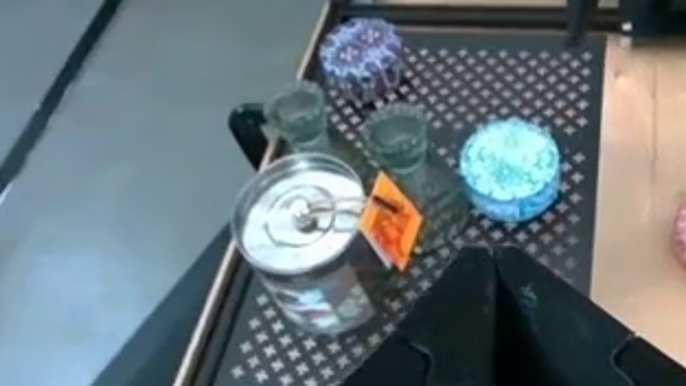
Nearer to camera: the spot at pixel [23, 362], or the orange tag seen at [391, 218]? orange tag seen at [391, 218]
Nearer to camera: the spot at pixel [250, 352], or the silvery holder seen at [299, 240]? silvery holder seen at [299, 240]
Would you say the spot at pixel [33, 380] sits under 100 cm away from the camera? no
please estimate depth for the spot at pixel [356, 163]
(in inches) 19.8
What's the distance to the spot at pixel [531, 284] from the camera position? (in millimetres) 90
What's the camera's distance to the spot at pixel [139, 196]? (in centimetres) 186.6
